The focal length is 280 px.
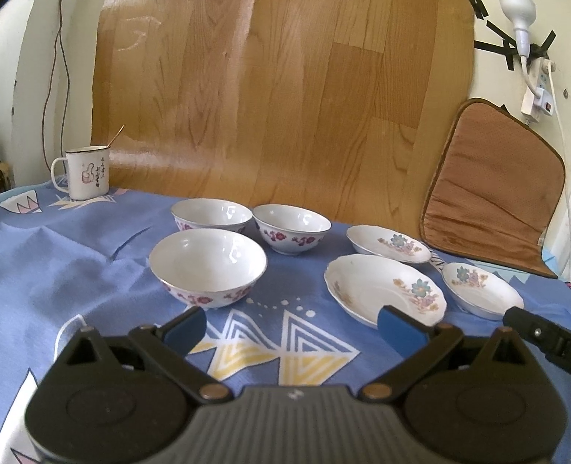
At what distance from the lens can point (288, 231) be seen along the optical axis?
271 millimetres

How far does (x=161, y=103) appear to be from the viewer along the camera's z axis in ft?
1.471

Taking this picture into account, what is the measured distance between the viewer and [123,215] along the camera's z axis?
32.8cm

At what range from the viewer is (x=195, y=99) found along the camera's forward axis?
444mm

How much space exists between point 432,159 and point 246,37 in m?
0.397

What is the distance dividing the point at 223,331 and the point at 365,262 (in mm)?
160

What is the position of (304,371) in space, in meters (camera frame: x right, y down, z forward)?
(0.011, 0.088, 0.159)

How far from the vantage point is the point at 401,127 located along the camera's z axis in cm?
42.9

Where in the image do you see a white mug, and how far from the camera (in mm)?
[86,172], 362 mm

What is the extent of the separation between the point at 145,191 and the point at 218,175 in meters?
0.141

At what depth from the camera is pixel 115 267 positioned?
0.731ft

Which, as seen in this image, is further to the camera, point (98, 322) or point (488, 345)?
point (98, 322)

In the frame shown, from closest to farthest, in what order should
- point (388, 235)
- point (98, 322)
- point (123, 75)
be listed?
point (98, 322) < point (388, 235) < point (123, 75)

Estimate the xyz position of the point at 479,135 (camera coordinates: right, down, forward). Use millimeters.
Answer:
(352, -183, 393)

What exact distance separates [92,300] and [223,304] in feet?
0.360

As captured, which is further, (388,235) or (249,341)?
(388,235)

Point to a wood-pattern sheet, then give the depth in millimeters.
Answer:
(281,101), 435 millimeters

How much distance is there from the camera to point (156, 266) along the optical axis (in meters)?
0.187

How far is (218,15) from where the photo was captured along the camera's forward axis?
37.1 centimetres
